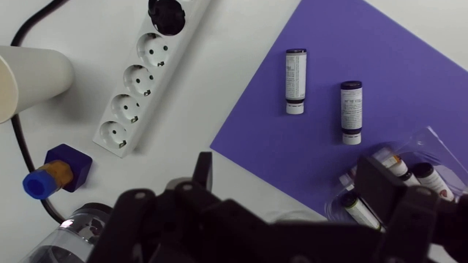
Given the white power strip at 158,50 and the blue-topped toy at 64,171, return the one farther from the camera. Answer: the blue-topped toy
how wide the blue-topped toy at 64,171 is? Answer: 5.8 centimeters
